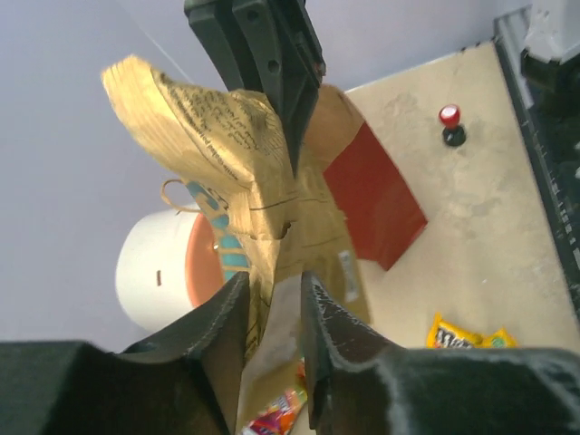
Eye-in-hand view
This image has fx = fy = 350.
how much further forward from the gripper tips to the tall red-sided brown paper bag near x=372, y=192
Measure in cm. 26.5cm
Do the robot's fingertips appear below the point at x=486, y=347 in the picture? No
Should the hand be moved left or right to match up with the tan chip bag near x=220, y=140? Left
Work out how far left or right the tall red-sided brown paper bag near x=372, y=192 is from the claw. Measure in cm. Right 11.4cm
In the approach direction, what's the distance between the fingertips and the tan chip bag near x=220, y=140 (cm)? 3.9cm
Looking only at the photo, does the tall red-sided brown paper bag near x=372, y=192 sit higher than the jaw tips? Yes
